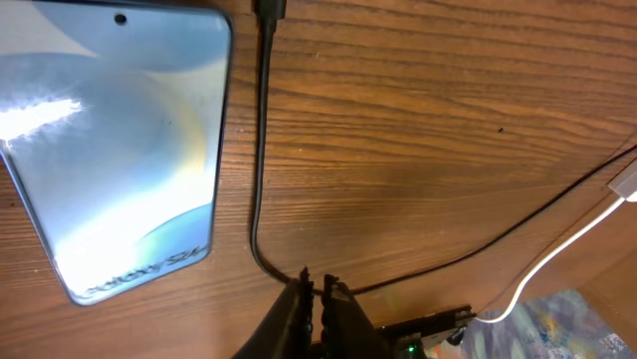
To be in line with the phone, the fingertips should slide 7 cm left.
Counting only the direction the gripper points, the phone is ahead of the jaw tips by 5 cm.
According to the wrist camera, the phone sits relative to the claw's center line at 6 cm up.
